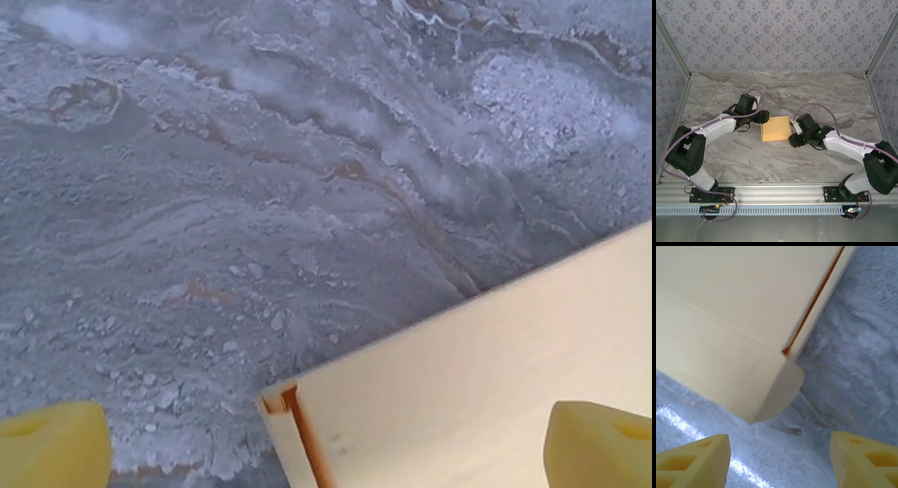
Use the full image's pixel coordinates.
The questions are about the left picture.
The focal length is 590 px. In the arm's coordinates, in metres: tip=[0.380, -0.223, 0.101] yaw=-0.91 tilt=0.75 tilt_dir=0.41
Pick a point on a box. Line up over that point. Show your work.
Box: pixel (549, 378)
Going straight down, the gripper lands at: (279, 415)
Offset right in the picture: about 0.069 m
Offset up in the picture: about 0.009 m
Picture right, in the arm's axes = (cos(yaw), sin(yaw)) = (cos(-0.91), sin(-0.91)) = (0.614, -0.790)
Picture up, in the arm's axes = (-sin(yaw), cos(yaw)) = (0.790, 0.614)
Move = offset right * picture right + offset up * picture up = 0.069 * (0.614, -0.790) + 0.009 * (0.790, 0.614) = (0.049, -0.049) m
Target = tip + move = (0.380, -0.223) + (0.049, -0.049) = (0.429, -0.272) m
Distance to move = sqrt(0.049^2 + (-0.049)^2) = 0.069 m
Lined up before moving (within 0.02 m)? 0.069 >= 0.02, so no
